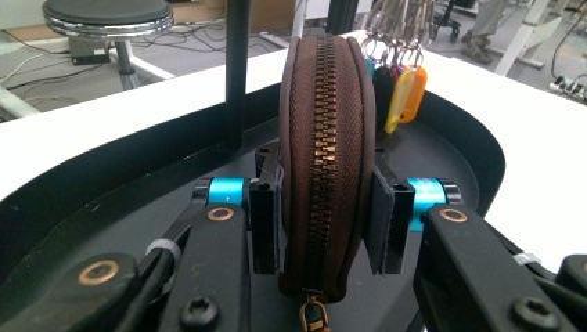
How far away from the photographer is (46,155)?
0.19 metres

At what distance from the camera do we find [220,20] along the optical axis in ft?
8.05

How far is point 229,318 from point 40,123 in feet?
0.83

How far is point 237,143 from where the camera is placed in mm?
199

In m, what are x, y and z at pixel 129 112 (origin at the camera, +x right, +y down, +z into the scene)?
(-0.139, -0.045, 0.253)

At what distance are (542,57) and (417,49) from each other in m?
3.36

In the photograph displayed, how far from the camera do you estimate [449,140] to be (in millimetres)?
235

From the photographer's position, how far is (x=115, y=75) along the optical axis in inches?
62.30

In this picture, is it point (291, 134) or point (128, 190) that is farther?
point (128, 190)

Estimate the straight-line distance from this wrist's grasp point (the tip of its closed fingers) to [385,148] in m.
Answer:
0.13

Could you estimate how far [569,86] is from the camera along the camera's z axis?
2198mm

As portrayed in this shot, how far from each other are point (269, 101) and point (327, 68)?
13.1 cm

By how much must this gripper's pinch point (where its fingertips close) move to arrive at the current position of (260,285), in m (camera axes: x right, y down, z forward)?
(-0.024, 0.046, 0.020)

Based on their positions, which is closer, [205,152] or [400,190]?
[400,190]

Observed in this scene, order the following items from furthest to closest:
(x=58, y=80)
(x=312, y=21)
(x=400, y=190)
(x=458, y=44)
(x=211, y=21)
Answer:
(x=458, y=44) → (x=211, y=21) → (x=312, y=21) → (x=58, y=80) → (x=400, y=190)

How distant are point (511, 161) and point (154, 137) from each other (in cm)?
26.0

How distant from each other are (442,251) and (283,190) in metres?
0.04

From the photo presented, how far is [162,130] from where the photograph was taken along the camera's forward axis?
16.5cm

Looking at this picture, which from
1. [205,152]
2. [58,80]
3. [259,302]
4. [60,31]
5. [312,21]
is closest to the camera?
[259,302]

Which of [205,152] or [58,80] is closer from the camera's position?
[205,152]

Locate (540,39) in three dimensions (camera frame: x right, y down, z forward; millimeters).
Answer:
(1934, -994, 2336)

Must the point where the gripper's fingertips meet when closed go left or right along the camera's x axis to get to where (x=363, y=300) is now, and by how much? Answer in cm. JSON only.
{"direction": "right", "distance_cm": 2.2}

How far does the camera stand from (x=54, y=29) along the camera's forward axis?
752 mm

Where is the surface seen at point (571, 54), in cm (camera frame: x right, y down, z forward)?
(254.3, -102.4, 274.1)

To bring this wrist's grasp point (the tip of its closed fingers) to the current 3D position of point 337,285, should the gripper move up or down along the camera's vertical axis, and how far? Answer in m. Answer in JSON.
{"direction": "down", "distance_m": 0.032}

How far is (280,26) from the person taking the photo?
2358mm

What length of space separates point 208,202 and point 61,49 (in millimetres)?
2177
